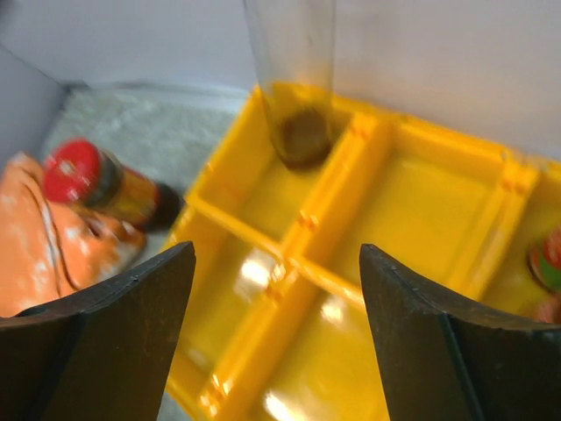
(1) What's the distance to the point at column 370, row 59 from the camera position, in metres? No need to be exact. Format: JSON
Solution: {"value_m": 0.30}
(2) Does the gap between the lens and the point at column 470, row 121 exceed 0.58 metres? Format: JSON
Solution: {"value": false}
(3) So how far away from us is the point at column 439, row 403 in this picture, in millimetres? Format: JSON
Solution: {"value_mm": 73}
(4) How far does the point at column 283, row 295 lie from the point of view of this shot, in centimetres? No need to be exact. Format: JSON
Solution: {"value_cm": 27}
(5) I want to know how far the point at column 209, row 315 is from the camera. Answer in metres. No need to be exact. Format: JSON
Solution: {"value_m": 0.37}
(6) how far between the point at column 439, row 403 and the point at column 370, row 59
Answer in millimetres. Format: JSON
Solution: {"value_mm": 285}
